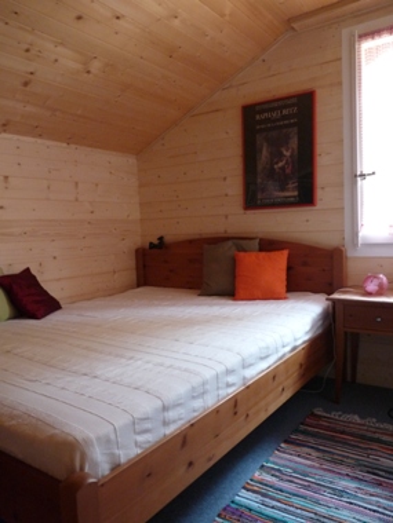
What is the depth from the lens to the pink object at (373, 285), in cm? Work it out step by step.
Edge pixels: (362, 284), (388, 284)
Real span across the line of sight ≈ 15.2 cm
Span in pixels = 388 - 362 = 26 px
Focal length ≈ 410 px
Depth = focal length × real span / span in pixels = 410 × 15.2 / 26 = 239.7 cm
